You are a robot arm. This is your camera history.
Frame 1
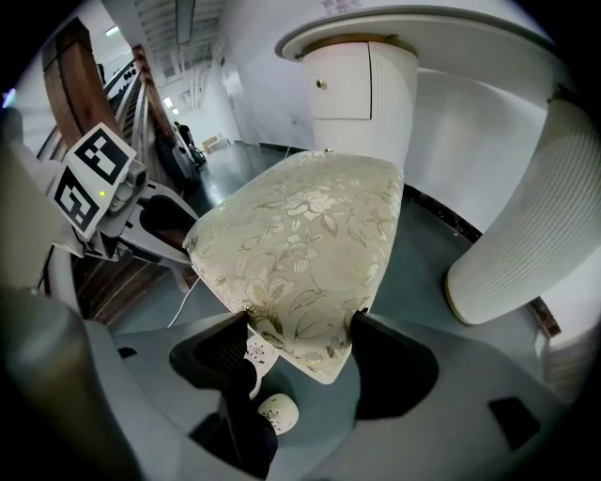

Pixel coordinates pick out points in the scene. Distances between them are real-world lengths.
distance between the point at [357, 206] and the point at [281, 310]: 0.110 meters
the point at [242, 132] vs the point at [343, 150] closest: The point at [343, 150]
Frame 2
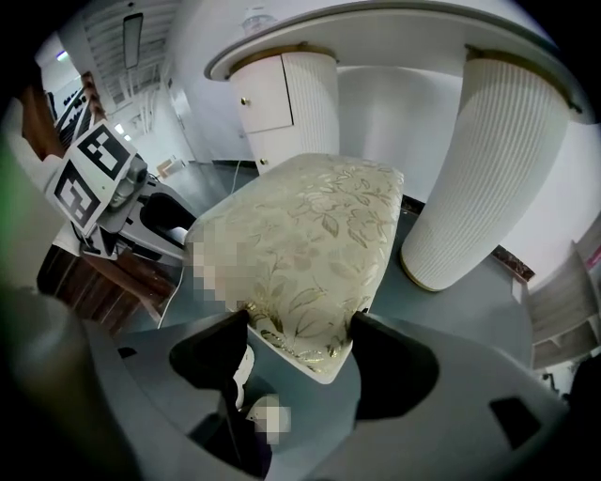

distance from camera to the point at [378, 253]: 0.100 meters
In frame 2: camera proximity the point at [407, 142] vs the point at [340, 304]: The point at [340, 304]
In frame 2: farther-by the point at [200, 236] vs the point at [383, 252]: 0.033 meters
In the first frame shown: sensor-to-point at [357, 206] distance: 0.125 meters
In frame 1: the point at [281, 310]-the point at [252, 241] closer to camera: The point at [281, 310]
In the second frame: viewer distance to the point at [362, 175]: 0.149 meters
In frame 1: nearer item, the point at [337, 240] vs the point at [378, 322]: The point at [378, 322]
